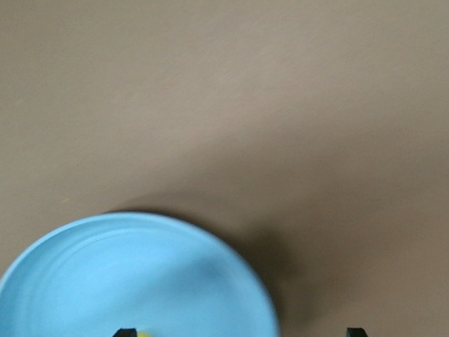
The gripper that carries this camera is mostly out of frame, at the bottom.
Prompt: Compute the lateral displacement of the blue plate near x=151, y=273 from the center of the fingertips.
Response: left: 71 mm

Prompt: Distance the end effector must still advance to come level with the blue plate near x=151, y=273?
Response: about 90 mm

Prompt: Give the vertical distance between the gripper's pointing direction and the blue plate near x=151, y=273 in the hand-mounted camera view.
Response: up: 3 mm

